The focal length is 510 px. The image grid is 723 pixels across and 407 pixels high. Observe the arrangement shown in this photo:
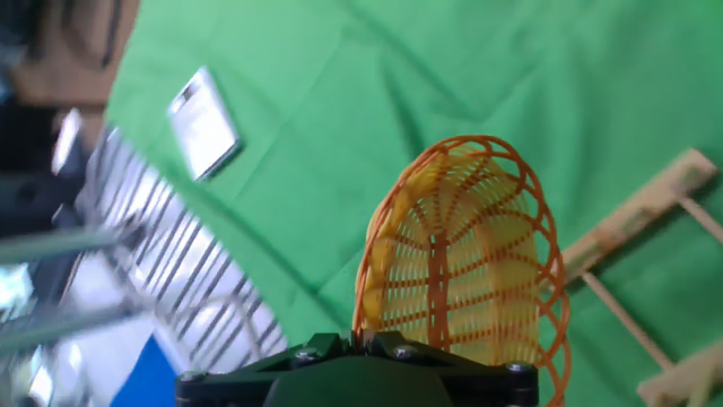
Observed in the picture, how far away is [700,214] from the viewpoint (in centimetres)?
36.4

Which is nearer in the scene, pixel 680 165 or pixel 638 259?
pixel 680 165

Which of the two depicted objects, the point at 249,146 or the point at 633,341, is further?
the point at 249,146

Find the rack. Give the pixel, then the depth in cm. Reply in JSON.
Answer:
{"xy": [644, 215], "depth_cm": 39.2}

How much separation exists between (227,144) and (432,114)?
0.373m

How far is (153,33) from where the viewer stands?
0.966 meters

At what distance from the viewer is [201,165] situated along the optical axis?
0.832 metres

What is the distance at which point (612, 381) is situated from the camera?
430mm

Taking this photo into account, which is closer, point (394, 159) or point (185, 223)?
point (394, 159)

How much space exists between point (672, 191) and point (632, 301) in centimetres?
9.4

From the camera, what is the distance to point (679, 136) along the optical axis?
0.373m

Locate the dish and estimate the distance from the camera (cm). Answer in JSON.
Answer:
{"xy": [170, 243], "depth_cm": 98.7}

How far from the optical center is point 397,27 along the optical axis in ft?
1.821

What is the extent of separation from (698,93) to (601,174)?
90 millimetres

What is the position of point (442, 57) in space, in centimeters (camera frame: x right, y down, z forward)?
(7.8, -14.3, 51.8)

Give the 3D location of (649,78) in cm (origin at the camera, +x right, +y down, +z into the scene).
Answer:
(21.3, -9.0, 38.5)

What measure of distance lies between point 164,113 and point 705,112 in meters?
0.871

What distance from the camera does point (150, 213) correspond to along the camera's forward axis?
1002 mm

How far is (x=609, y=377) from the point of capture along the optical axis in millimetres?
431
